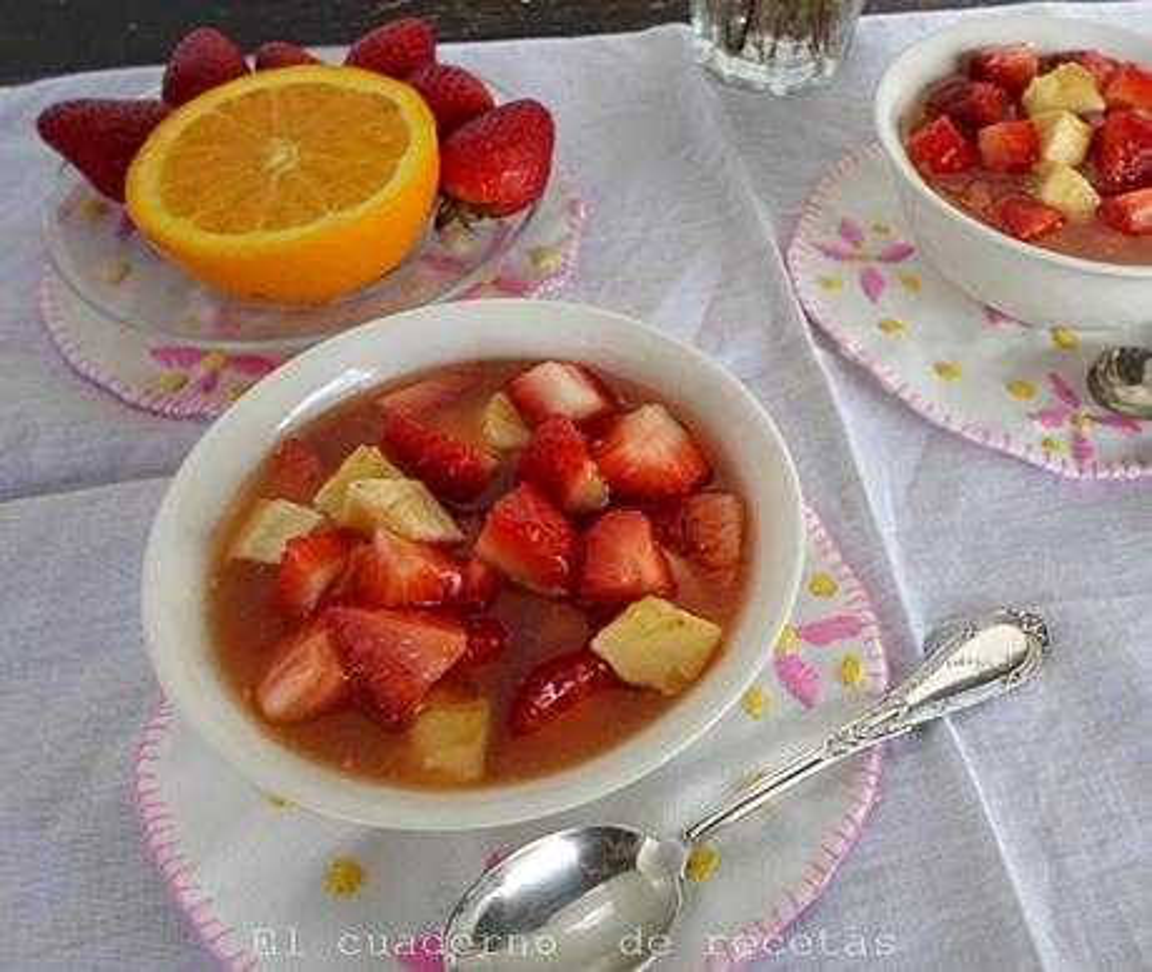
(1) narrower than 0.05 m, the sliced strawberry near (x=396, y=655)?
Solution: Yes.
(2) The pink floral placemat near (x=221, y=364) is how far from the camera, in meters?
Solution: Measured from the camera, the pink floral placemat near (x=221, y=364) is 0.525 m away.
(3) Measure how far the sliced strawberry near (x=396, y=655) and the halved orange near (x=289, y=181) are from each other. Use meters.
Solution: A straight line from the sliced strawberry near (x=396, y=655) to the halved orange near (x=289, y=181) would be 0.163 m long.
